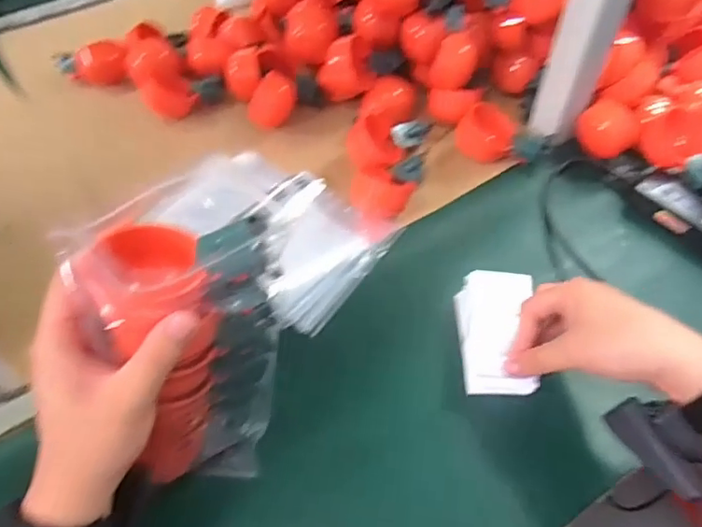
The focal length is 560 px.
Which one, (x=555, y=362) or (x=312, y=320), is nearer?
(x=555, y=362)

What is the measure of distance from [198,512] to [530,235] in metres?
0.42

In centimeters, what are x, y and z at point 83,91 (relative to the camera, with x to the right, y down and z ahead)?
(-36.6, -23.6, 76.7)

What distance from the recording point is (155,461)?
1.301 feet

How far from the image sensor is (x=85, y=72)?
2.400ft

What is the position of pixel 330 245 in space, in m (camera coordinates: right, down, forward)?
(-0.021, -0.019, 0.576)

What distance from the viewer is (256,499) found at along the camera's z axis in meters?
0.43

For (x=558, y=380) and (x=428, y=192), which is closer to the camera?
(x=558, y=380)

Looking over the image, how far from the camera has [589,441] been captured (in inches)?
18.07

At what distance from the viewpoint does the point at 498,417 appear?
46.4 cm

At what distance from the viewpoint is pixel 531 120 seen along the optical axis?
2.130 feet

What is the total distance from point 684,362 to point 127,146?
697 mm

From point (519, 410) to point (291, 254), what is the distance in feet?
0.84

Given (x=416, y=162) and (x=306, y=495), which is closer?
(x=306, y=495)

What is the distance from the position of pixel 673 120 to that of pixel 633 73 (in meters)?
0.07

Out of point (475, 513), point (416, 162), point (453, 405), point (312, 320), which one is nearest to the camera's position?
point (475, 513)

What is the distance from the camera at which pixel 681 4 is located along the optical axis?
24.12 inches

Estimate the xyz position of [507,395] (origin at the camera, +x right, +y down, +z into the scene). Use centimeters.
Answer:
(13.4, 11.3, 47.9)

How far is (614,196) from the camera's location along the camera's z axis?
24.44 inches

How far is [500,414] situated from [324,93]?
0.44 m

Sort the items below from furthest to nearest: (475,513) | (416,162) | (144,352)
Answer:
(416,162) > (475,513) > (144,352)

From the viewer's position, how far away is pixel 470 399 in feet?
1.57

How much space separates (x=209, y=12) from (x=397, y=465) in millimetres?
635
